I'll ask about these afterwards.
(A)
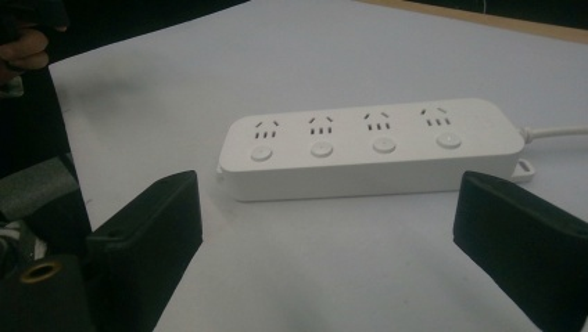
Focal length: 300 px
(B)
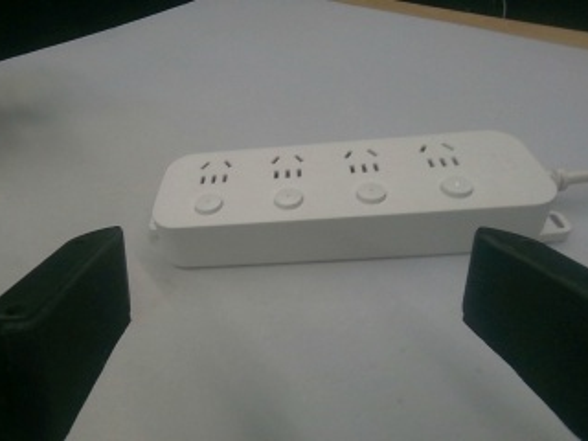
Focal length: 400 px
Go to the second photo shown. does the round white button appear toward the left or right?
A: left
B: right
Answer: B
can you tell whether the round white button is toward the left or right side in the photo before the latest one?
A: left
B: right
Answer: B
